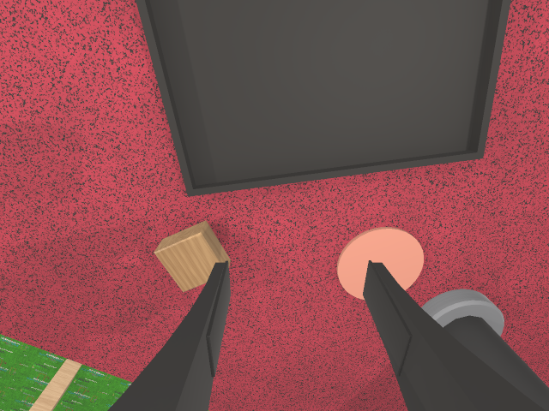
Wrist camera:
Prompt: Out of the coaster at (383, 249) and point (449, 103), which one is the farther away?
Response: the coaster at (383, 249)

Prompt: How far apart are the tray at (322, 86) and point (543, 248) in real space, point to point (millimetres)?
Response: 281 millimetres

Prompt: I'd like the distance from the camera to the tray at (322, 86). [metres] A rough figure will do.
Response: 0.21 metres

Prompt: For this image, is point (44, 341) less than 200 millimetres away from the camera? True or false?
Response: false

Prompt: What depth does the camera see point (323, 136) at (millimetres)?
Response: 223 millimetres

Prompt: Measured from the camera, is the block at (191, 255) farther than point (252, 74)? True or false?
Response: true

